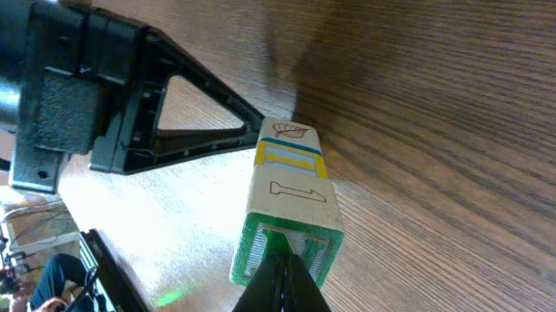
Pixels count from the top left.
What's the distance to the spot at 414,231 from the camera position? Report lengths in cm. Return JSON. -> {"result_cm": 14.2}
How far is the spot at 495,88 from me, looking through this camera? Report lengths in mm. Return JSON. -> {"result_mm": 114}
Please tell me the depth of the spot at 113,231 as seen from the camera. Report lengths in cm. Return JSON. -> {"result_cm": 44.8}
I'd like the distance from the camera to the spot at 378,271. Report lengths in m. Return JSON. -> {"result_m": 0.158}
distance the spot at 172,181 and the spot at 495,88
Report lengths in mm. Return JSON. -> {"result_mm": 266}
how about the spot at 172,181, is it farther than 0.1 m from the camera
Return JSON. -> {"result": true}
